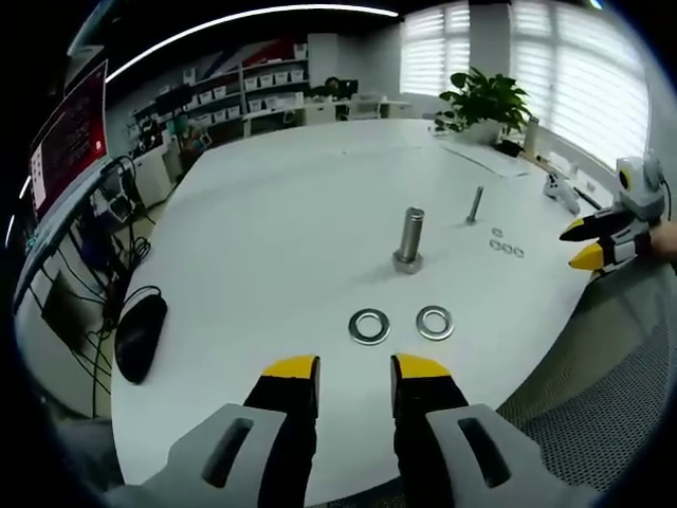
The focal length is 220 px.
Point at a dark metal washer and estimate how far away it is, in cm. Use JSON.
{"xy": [367, 312], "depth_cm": 20.0}
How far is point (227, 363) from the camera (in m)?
0.159
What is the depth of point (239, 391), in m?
0.142
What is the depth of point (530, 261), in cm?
23.9
